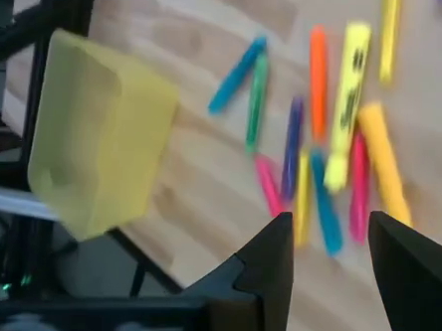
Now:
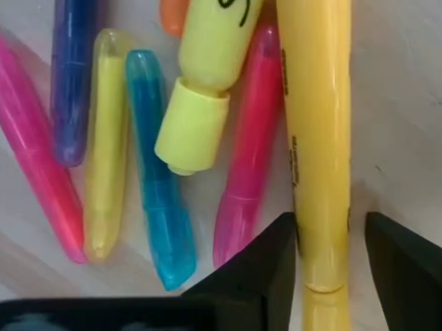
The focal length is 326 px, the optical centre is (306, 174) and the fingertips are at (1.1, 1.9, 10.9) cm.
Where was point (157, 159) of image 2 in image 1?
[323, 188]
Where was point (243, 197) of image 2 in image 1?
[360, 201]
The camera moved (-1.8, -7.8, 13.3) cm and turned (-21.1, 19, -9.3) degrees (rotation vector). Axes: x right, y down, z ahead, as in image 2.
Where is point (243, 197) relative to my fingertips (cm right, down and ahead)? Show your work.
In image 1: (360, 201)
Lens distortion: small
Without the rotation = (360, 201) rotated by (21.1, -19, 9.3) degrees = (255, 77)
Parallax in y = 77 - 197 = -120 px
Pixels from centre = 77 - 174 = -97 px
Depth = (focal length * move down - pixels from centre * move ahead) / parallax = (326 * (-7.8) - (-97) * 13.3) / (-120) = (-2542.8 - (-1290.1)) / (-120) = -1252.7 / (-120) = 10.4 cm
Right of the camera = (x - centre x) * depth / focal length = (243 - 306) * 10.4 / 326 = -2.0 cm
Down from the camera = (y - centre y) * depth / focal length = (197 - 174) * 10.4 / 326 = 0.7 cm
From the fingertips = (right, down, depth) - fingertips = (-2.0, 0.7, 10.4) - (1.1, 1.9, 10.9) = (-3.1, -1.2, -0.5) cm
Would the fingertips close on that exact spot? maybe
